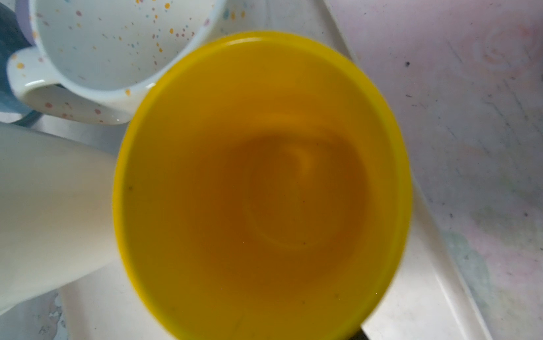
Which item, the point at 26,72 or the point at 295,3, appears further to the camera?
the point at 295,3

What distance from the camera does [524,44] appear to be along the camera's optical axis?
0.131 metres

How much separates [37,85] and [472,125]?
228 millimetres

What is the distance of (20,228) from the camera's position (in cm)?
9.0

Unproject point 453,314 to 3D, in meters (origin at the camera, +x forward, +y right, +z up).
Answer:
(0.127, 0.107, -0.079)

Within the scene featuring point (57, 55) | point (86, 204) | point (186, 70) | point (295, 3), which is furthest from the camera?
point (295, 3)

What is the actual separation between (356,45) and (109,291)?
26.7cm

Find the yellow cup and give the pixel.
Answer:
(262, 190)

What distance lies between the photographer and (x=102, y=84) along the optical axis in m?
0.093

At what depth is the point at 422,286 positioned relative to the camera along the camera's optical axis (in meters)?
0.132

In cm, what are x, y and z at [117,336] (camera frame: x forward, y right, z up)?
(18.5, -12.7, -12.8)

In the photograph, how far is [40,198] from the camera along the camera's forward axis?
0.098 meters

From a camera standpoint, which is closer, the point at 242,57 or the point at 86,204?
the point at 242,57

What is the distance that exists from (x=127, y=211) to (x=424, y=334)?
0.169 meters

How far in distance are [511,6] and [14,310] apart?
461mm

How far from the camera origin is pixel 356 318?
50mm

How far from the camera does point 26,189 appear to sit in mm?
94

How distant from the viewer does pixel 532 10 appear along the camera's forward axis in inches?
5.19
